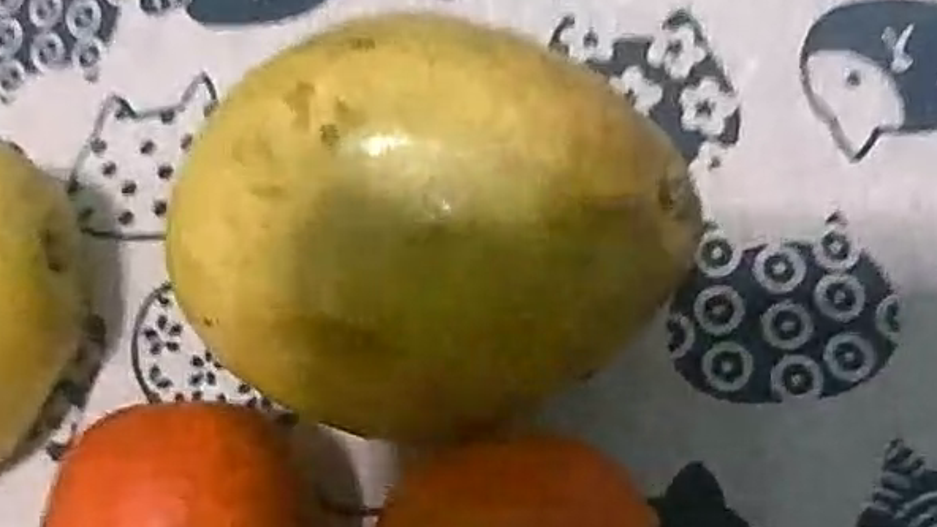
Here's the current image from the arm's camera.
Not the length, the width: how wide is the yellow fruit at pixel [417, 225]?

6.3 centimeters

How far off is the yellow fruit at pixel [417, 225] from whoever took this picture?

12.0 centimeters

